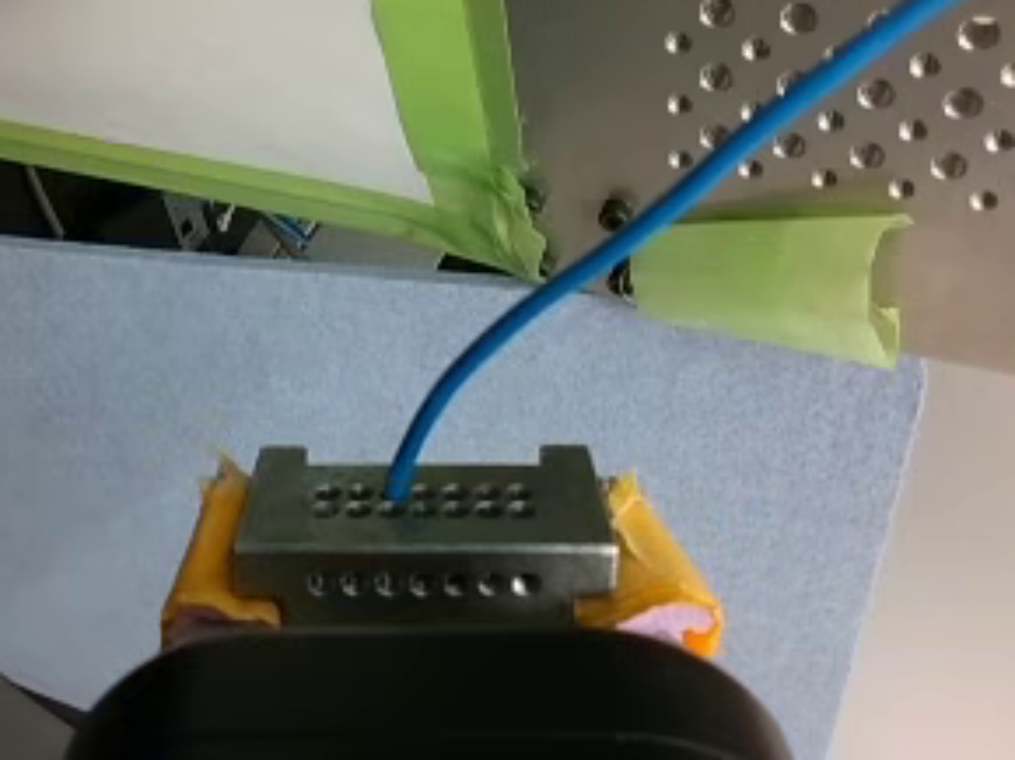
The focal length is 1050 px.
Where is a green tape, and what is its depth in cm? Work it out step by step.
Position in the image: (757, 278)
Edges: (631, 269), (868, 288)
Span in pixels = √((868 - 631)² + (288 - 269)²) = 238 px
Actual span ≈ 7.5 cm
Distance from the camera = focal length · actual span / span in pixels = 1050 · 7.5 / 238 = 33.1 cm
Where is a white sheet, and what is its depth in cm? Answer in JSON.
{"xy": [169, 33], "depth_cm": 37.0}
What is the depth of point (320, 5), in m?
0.326
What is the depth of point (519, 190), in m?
0.346
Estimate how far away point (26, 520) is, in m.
0.625
